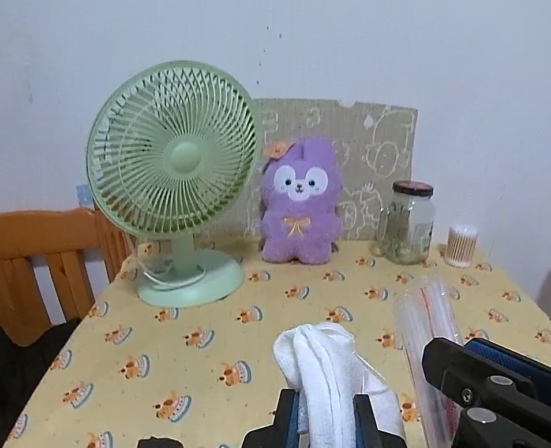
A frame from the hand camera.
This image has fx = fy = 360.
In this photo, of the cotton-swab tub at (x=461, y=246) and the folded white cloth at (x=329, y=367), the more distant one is the cotton-swab tub.
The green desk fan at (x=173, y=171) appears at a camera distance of 390 millimeters.
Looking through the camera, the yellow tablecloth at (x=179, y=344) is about 406 millimeters away.
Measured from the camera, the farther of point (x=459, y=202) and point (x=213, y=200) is point (x=459, y=202).
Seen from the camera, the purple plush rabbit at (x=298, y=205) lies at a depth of 595 millimeters.
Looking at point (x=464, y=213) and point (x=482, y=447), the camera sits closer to point (x=482, y=447).
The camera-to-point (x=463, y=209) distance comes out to 701 millimeters.
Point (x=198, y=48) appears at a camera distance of 611 millimeters.
